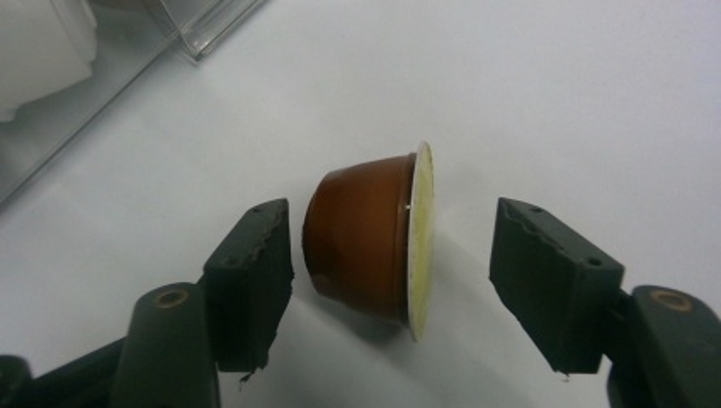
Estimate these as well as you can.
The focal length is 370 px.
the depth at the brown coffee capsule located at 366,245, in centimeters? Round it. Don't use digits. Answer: Nine centimetres
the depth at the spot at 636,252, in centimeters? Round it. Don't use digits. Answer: Thirteen centimetres
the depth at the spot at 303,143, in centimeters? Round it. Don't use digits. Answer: Fourteen centimetres
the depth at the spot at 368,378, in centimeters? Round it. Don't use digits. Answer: Twelve centimetres
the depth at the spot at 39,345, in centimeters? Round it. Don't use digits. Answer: Eleven centimetres
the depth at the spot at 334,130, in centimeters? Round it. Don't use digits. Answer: Fourteen centimetres
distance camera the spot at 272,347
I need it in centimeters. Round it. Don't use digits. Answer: Twelve centimetres
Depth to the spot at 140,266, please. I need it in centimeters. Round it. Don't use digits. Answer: Twelve centimetres
